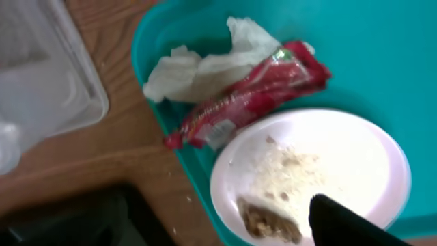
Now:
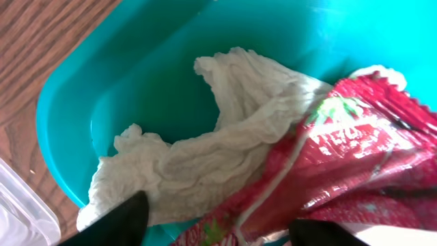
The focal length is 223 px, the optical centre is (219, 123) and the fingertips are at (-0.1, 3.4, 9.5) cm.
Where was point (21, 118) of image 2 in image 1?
[111, 28]
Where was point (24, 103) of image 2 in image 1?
[117, 19]
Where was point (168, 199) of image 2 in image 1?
[195, 88]
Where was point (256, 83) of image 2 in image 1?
[253, 37]
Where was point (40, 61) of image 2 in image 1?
out of view
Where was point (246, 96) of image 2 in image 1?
[247, 42]
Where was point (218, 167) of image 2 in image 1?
[225, 73]
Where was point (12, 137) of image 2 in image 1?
[100, 38]
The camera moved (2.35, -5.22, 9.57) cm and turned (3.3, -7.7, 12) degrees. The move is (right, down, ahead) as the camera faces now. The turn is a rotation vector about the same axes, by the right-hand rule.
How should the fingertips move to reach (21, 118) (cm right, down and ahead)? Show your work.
Same point in image 1: (111, 28)
Lens distortion: small
With the camera's turn undone = (111, 28) rotated by (-3.3, 7.7, -12) degrees = (133, 67)
Shift in x = 133 - 21 = 112 px
Pixels from centre = 133 - 219 = -86 px
Depth = (focal length * move right - pixels from centre * move ahead) / shift = (223 * 2.35 - (-86) * 9.57) / 112 = (524.05 - (-823.02)) / 112 = 1347.07 / 112 = 12.0 cm
Right of the camera: about -10.8 cm
Down from the camera: about -0.3 cm
Offset = (right, down, depth) - fingertips = (-10.8, -0.3, 12.0) - (-0.1, 3.4, 9.5) = (-10.7, -3.7, 2.5) cm
Is that point where the fingertips would close? no
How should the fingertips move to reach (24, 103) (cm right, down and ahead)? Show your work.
Same point in image 1: (117, 19)
Lens distortion: small
With the camera's turn undone = (117, 19) rotated by (-3.3, 7.7, -12) degrees = (137, 58)
Shift in x = 137 - 24 = 113 px
Pixels from centre = 137 - 219 = -82 px
Depth = (focal length * move right - pixels from centre * move ahead) / shift = (223 * 2.35 - (-82) * 9.57) / 113 = (524.05 - (-784.74)) / 113 = 1308.79 / 113 = 11.6 cm
Right of the camera: about -10.3 cm
Down from the camera: about -1.1 cm
Offset = (right, down, depth) - fingertips = (-10.3, -1.1, 11.6) - (-0.1, 3.4, 9.5) = (-10.2, -4.5, 2.1) cm
Is that point where the fingertips would close? no
